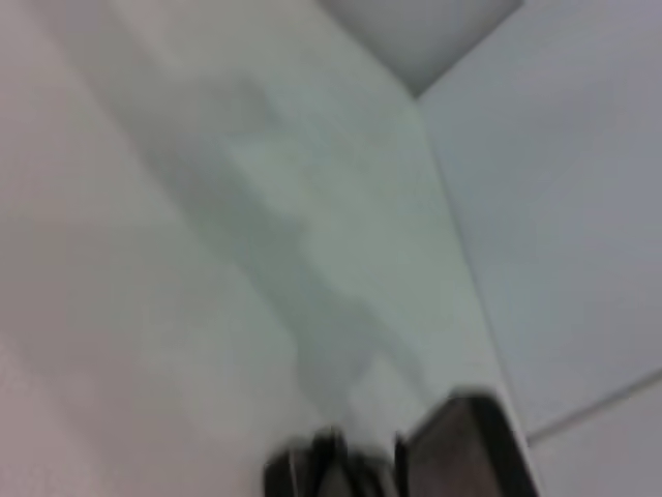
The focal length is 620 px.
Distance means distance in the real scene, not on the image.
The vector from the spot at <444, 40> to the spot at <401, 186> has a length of 22.2 cm.
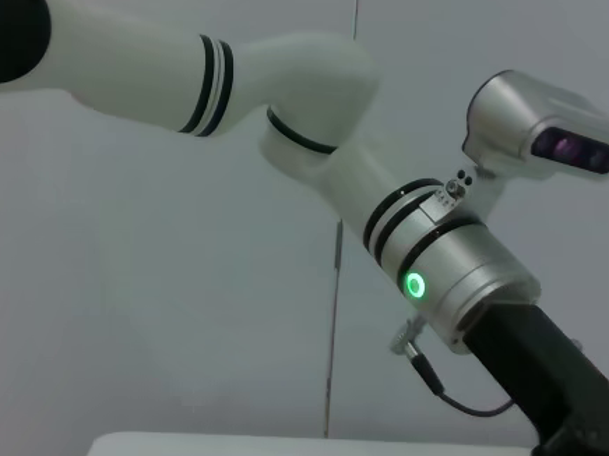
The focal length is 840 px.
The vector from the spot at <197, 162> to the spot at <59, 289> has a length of 18.3 cm.
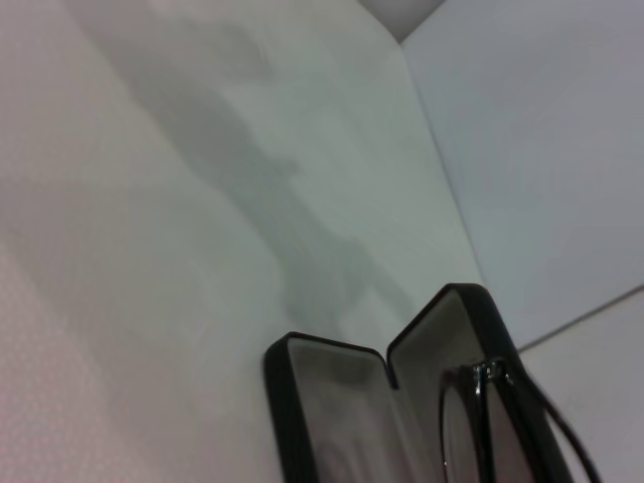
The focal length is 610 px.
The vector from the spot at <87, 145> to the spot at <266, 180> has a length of 11.1 cm.
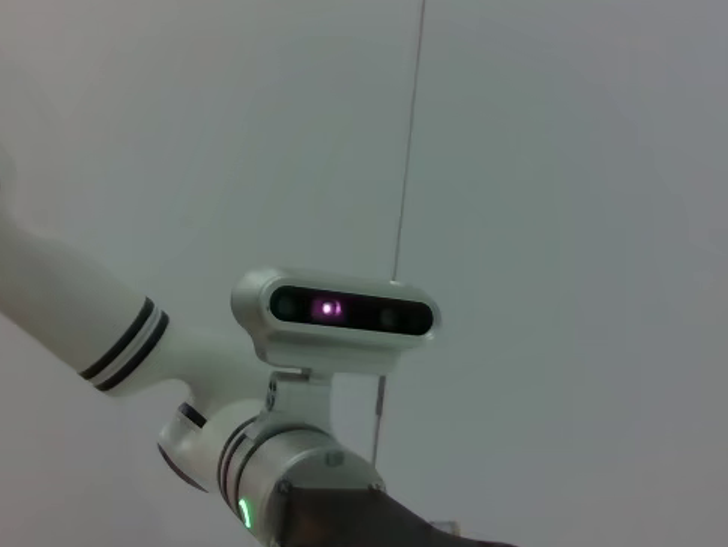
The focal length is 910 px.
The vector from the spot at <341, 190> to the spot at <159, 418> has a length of 25.9 cm.
